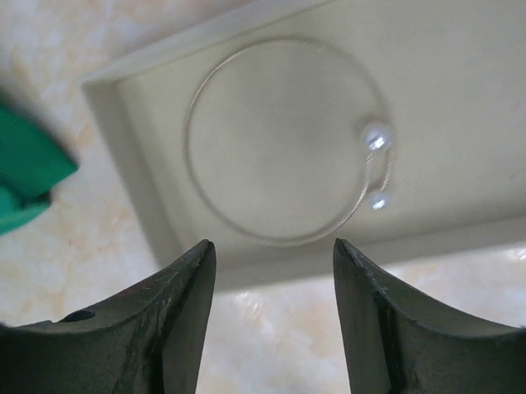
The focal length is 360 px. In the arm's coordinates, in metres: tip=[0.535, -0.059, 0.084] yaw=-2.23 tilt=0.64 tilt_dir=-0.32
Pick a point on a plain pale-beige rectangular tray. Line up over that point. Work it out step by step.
Plain pale-beige rectangular tray: pixel (496, 104)
Where the gripper would land: (299, 208)
Offset right in the picture ≈ 0.091 m
Offset up in the picture ≈ 0.058 m
Picture right, in the arm's axes = (cos(yaw), sin(yaw)) = (cos(-2.23), sin(-2.23)) = (-0.612, -0.790)
Picture up, in the arm's axes = (-sin(yaw), cos(yaw)) = (0.790, -0.612)
Move = offset right × picture right + offset up × picture up = 0.091 × (-0.612, -0.790) + 0.058 × (0.790, -0.612) = (-0.010, -0.107) m
Goal = tip + move = (0.535, -0.059) + (-0.010, -0.107) = (0.525, -0.166) m
Length of the move = √((-0.010)² + (-0.107)²) = 0.107 m
Lined up before the move (within 0.02 m)? 0.107 ≥ 0.02, so no
